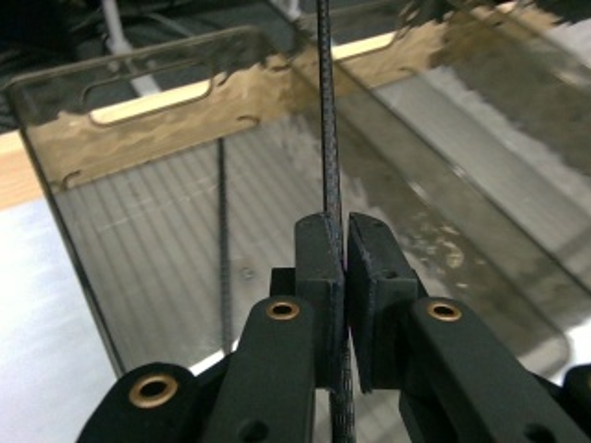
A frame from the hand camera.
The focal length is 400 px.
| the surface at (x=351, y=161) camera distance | 24 centimeters |
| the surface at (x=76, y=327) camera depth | 22 centimeters |
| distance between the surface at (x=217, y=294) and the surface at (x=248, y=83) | 16 centimeters |
